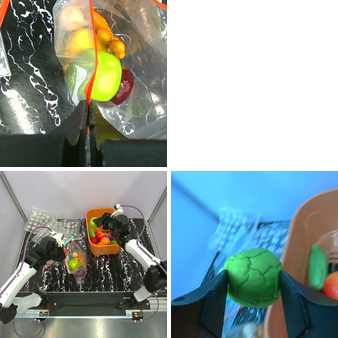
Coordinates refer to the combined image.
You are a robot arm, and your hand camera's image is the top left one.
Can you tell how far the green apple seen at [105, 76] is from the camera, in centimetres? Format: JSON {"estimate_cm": 23.3}
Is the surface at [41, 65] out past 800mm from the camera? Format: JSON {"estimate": false}
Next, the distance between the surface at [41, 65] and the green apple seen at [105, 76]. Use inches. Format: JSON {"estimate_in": 6.6}
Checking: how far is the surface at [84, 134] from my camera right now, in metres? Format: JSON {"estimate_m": 0.090}
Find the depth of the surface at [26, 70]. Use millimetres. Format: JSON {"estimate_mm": 352}
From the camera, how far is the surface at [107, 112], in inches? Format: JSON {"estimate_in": 15.3}
